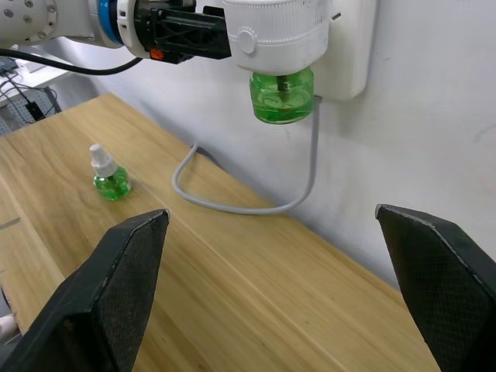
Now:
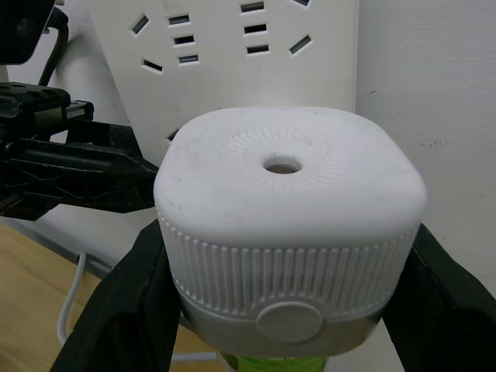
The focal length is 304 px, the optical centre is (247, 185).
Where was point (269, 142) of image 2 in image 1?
out of view
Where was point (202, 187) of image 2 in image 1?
out of view
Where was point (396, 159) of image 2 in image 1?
out of view
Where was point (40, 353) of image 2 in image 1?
[163, 191]
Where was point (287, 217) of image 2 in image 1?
out of view
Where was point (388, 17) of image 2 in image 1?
out of view
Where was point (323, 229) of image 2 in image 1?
out of view
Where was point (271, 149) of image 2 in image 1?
out of view
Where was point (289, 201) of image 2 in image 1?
out of view
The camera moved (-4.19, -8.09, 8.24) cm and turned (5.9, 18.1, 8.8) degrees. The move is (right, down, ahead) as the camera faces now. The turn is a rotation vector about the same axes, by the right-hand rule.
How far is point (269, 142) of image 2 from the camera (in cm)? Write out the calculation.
Match in image 1: out of view, so can't triangulate
Depth by eye ≈ 7.4 cm
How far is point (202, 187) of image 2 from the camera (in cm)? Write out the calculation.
Match in image 1: out of view, so can't triangulate
Depth by eye ≈ 6.0 cm
